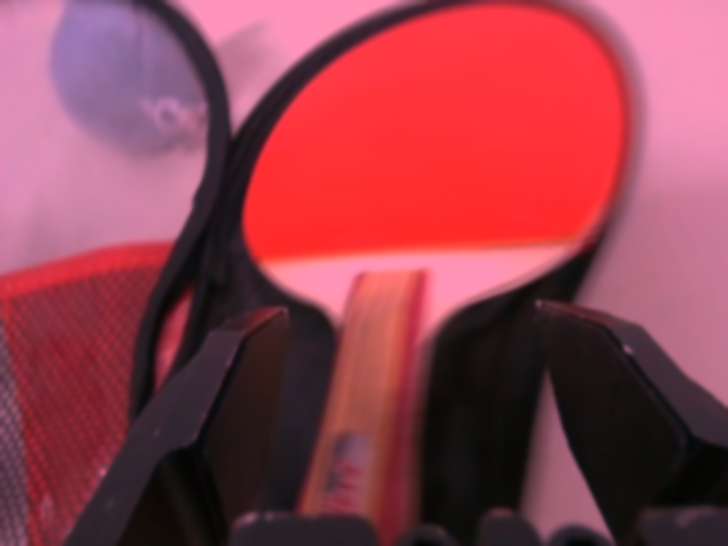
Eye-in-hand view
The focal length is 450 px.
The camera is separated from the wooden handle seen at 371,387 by thirteen centimetres.
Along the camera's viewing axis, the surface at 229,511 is seven centimetres out.
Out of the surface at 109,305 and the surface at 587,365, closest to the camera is the surface at 587,365.
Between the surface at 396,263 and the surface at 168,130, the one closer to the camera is the surface at 396,263.
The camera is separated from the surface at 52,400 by eighteen centimetres.
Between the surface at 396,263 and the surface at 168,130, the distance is seventeen centimetres.
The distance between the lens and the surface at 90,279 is twenty centimetres.
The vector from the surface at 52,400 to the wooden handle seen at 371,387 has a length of fourteen centimetres.
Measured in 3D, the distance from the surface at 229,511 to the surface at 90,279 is seventeen centimetres.
